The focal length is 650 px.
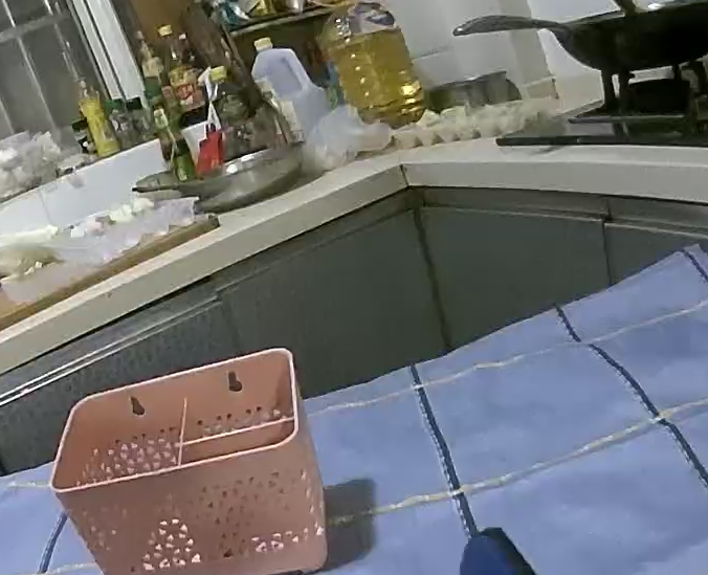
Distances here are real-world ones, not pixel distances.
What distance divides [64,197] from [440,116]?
30.71 inches

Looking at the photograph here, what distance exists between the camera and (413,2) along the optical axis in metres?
1.334

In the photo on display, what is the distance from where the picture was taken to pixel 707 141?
660mm

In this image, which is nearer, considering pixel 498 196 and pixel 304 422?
pixel 304 422

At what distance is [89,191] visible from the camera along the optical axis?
1.267m

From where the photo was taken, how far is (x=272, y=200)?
3.429 feet

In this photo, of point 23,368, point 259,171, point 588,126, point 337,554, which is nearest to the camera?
point 337,554

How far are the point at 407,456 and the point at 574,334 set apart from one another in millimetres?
213

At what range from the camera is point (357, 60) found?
1208mm

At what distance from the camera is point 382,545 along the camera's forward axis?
15.61 inches

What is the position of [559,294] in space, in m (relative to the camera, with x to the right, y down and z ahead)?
(0.292, 0.004, 0.877)

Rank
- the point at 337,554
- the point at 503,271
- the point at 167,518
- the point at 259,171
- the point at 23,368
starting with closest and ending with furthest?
1. the point at 167,518
2. the point at 337,554
3. the point at 23,368
4. the point at 503,271
5. the point at 259,171

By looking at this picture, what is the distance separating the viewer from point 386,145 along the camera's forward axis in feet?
3.890

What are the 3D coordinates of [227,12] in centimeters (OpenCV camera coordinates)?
(-23.5, -58.3, 125.0)

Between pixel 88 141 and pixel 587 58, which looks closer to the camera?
pixel 587 58

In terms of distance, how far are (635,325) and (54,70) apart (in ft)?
4.727

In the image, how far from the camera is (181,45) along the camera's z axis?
1386 millimetres

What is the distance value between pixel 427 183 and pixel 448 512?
67.6 cm

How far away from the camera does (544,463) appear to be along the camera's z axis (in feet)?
1.422

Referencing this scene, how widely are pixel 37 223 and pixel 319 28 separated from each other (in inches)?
29.30

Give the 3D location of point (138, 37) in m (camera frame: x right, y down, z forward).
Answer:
(-0.475, -0.605, 1.384)

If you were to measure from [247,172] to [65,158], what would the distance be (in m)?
0.490

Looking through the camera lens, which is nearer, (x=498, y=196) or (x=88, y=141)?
(x=498, y=196)
